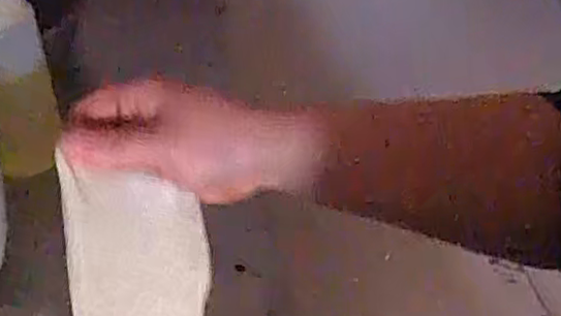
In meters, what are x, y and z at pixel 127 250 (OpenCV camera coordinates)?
(-0.079, 0.048, 0.365)

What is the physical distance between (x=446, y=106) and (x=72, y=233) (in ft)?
0.692

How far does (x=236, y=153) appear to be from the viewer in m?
0.393

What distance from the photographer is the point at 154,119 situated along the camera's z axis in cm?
37.1

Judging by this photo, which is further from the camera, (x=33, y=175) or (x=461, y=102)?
(x=33, y=175)

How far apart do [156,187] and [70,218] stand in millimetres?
47

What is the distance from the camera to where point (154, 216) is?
372 millimetres

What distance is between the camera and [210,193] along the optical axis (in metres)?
0.411

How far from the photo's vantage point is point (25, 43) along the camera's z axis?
52.0 centimetres

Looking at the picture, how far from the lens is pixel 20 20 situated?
515 mm

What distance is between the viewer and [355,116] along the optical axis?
0.396 metres

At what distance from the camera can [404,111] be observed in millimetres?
399

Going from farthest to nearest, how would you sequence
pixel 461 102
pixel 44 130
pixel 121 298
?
pixel 44 130 → pixel 461 102 → pixel 121 298

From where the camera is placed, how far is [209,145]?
1.268 feet

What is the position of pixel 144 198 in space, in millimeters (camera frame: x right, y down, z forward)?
(-72, 22, 371)

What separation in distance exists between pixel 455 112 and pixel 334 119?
6.5cm

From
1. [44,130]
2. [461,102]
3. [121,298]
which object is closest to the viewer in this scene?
[121,298]

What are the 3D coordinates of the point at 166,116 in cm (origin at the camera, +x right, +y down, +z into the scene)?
(-6.0, -2.2, 37.7)

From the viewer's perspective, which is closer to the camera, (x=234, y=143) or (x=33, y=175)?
(x=234, y=143)

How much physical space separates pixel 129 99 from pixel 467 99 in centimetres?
18.3

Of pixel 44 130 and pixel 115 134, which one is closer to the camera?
pixel 115 134

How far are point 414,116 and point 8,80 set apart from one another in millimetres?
310

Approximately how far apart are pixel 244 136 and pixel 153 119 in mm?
50
